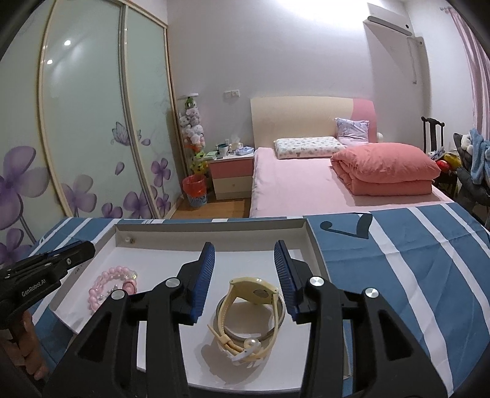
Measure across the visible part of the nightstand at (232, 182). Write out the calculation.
Real size ≈ 46.3 cm
Opposite edges: (230, 154), (234, 198)
Size in the image = √((234 − 230)² + (198 − 154)²) = 44 px
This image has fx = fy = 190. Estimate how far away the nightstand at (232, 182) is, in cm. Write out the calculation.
Depth = focal length × real size / size in the image = 190 × 46.3 / 44 = 199.9 cm
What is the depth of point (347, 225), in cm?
27.3
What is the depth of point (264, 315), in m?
0.160
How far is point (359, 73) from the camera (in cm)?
154.8
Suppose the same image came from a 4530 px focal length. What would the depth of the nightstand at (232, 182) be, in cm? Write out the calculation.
Depth = focal length × real size / size in the image = 4530 × 46.3 / 44 = 4766.8 cm
